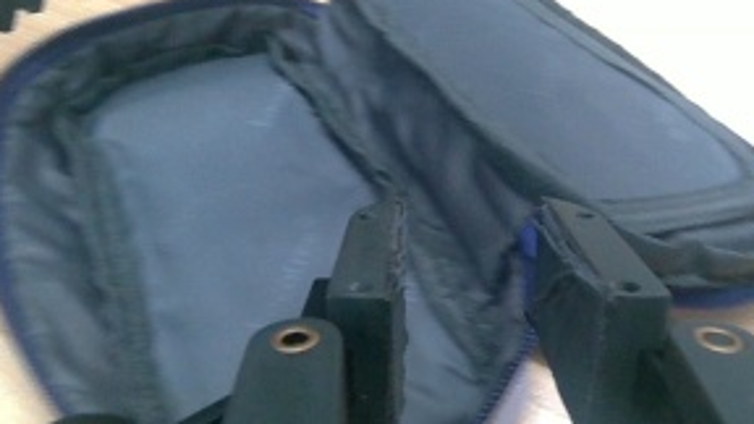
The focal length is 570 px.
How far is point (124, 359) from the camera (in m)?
0.165
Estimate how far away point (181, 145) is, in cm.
22.4
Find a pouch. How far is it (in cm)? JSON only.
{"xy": [229, 113], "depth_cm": 23.4}
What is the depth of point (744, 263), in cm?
14.5
